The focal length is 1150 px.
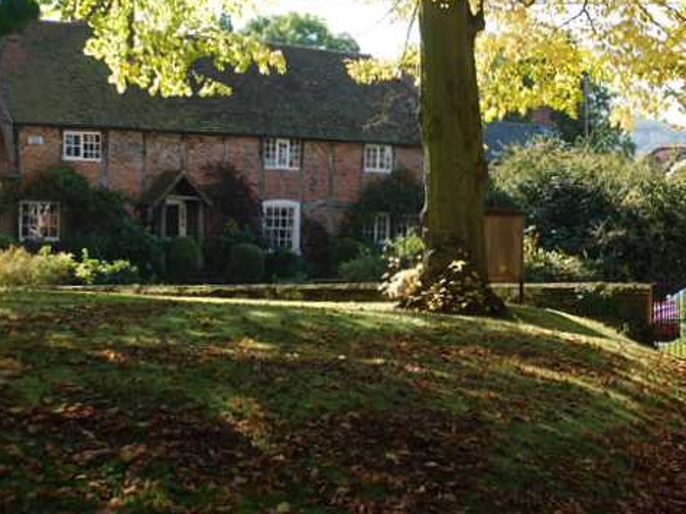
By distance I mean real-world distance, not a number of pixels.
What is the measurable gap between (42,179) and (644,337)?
2326cm

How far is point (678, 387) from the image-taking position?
541 inches

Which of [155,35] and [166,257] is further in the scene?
[166,257]

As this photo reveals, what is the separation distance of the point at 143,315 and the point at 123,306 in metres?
0.73

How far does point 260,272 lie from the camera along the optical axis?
3989 centimetres

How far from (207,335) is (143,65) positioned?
7.79m

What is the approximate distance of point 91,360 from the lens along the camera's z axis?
8.61 m

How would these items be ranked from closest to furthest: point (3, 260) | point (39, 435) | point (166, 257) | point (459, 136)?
point (39, 435), point (459, 136), point (3, 260), point (166, 257)

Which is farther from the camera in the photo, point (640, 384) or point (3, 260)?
point (3, 260)

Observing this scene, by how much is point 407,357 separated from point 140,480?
4.86 metres

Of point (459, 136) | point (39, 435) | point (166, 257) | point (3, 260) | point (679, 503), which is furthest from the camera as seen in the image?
point (166, 257)

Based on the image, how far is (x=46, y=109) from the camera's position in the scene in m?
40.0

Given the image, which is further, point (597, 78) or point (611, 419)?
point (597, 78)

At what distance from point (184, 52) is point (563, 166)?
864 inches

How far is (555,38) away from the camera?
17.8 meters

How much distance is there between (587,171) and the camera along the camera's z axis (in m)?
35.8

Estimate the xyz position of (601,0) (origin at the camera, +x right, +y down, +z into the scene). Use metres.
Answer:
(3.81, -3.79, 16.63)

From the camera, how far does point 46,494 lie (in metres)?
5.97

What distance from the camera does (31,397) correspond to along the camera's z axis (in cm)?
741

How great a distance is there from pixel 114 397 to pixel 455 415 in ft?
8.63

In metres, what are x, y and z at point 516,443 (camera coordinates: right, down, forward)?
(1.26, 1.36, 8.35)

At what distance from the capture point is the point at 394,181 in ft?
149

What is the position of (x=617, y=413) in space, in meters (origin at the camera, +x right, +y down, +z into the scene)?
(2.55, 1.46, 10.59)
